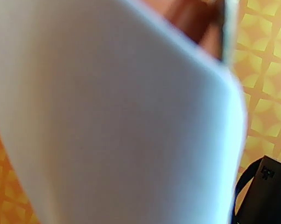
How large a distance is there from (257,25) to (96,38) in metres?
0.683

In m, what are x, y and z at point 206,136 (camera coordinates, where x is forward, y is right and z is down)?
(0.039, 0.007, 0.003)

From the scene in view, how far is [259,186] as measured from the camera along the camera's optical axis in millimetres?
269

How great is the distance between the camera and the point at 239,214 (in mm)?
279

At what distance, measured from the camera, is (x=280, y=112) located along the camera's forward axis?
672 mm

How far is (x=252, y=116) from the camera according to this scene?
0.682m

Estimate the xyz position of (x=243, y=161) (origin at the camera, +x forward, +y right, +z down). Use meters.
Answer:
(0.690, 0.200, 0.096)

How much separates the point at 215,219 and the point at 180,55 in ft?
0.063

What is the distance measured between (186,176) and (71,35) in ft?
0.075

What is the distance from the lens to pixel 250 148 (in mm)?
686

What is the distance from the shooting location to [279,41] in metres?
0.663

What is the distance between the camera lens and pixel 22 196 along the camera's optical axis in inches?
29.90

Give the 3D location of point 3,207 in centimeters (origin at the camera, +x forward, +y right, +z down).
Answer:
(77.0, -31.0, 21.3)

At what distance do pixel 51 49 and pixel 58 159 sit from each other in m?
0.015

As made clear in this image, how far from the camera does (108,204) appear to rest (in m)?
0.045

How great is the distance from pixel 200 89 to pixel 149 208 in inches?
0.59

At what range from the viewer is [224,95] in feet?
0.124
